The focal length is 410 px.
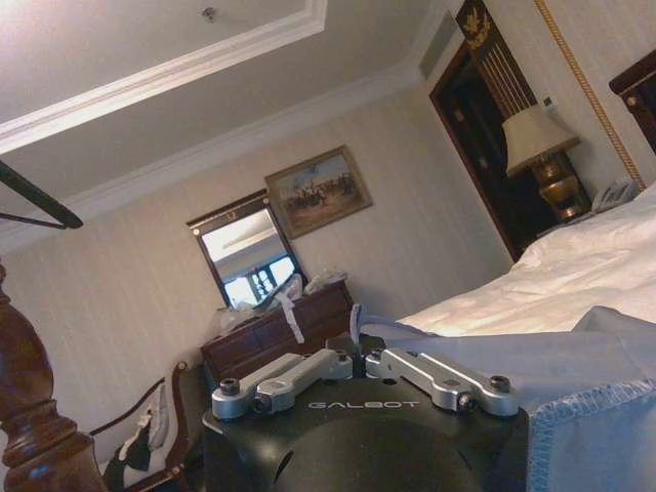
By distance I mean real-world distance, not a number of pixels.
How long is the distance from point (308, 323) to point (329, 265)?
72.5cm

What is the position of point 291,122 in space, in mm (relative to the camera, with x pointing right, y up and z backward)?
(-353, 1210, -3769)

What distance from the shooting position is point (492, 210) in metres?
3.685

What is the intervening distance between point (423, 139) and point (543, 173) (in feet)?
5.045

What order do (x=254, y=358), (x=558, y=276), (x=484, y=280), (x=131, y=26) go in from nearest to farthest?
(x=558, y=276) → (x=131, y=26) → (x=254, y=358) → (x=484, y=280)

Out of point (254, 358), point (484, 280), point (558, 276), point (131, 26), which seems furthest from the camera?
point (484, 280)

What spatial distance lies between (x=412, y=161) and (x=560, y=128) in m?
1.565

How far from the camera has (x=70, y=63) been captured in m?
2.269

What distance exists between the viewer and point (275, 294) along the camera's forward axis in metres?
3.124

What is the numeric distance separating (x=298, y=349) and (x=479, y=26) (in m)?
2.639

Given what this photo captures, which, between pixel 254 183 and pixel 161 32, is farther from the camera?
pixel 254 183

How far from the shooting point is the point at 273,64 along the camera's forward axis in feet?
9.712

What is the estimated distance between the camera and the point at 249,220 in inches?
140.77

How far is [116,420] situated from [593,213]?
12.185ft

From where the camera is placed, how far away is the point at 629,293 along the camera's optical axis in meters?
0.733

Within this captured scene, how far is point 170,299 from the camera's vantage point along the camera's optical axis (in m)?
3.479

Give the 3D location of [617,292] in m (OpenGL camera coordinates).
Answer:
(0.560, -0.079, -0.780)

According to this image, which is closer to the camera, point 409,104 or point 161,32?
point 161,32

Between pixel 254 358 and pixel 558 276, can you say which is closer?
pixel 558 276

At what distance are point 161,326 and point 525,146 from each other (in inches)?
121.38

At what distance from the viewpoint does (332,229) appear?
367.2 centimetres

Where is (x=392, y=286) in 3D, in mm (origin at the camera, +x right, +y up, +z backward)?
(562, -309, -3644)

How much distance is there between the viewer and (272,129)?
374.4 cm
